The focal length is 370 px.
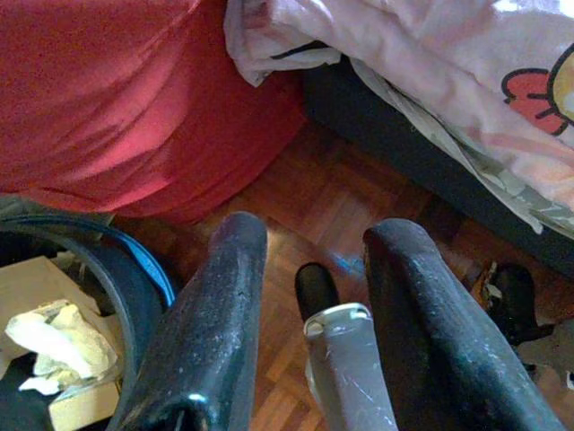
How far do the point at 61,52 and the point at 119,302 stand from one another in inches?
11.44

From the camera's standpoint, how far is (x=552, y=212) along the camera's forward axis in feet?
1.324

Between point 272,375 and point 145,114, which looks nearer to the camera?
point 145,114

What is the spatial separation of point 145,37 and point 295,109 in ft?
1.346

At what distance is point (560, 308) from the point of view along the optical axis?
0.642 m

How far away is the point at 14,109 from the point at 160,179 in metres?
0.247

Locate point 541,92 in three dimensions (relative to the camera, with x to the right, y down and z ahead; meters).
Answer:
(0.183, -0.088, 0.266)

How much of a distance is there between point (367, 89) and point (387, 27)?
158 mm

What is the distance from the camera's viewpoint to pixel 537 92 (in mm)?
267

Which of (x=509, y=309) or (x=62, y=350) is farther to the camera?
(x=509, y=309)

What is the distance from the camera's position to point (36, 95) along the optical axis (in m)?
0.213

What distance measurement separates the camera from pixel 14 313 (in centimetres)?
51.8

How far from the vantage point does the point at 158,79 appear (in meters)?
0.343

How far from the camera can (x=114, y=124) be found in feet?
0.996

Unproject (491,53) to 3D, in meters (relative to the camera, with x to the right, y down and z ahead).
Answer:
(0.147, -0.117, 0.266)

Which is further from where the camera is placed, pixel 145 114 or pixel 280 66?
pixel 280 66

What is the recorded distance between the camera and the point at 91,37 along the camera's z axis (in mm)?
209

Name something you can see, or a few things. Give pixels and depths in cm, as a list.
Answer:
- wooden floor [358,197]: 68.1 cm
- red cushion [116,100]: 29.2 cm
